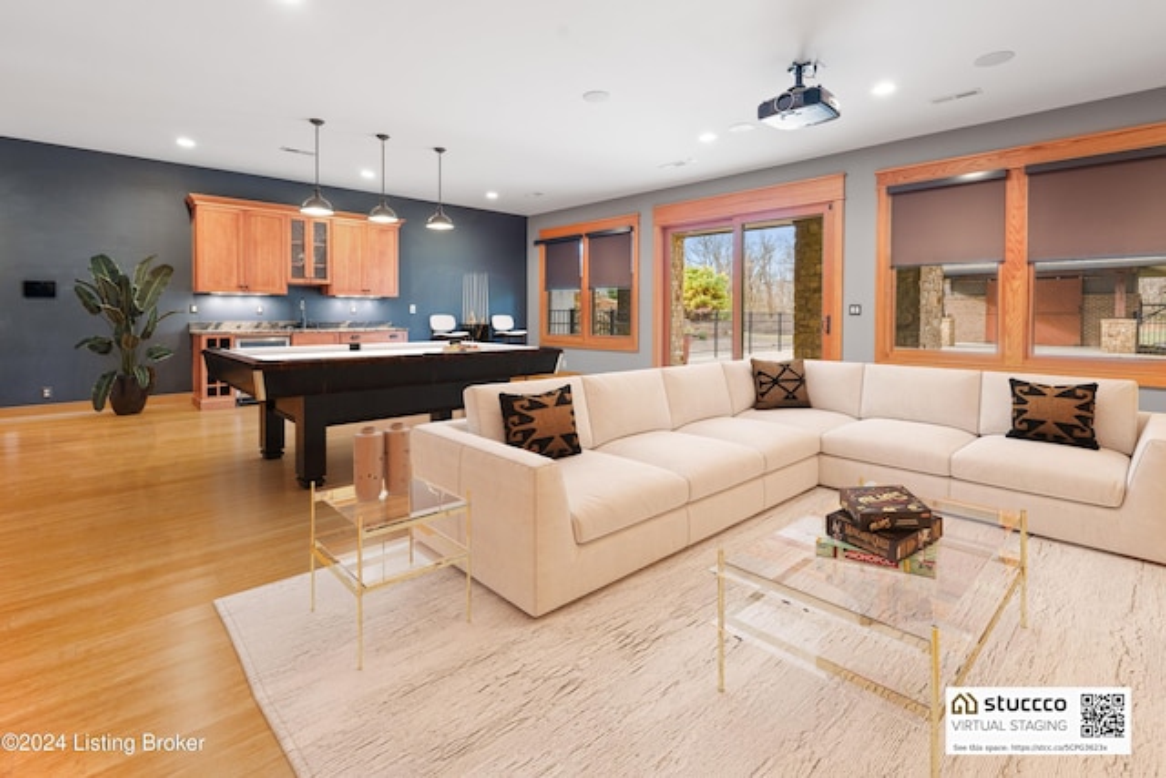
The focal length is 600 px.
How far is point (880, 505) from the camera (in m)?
2.005
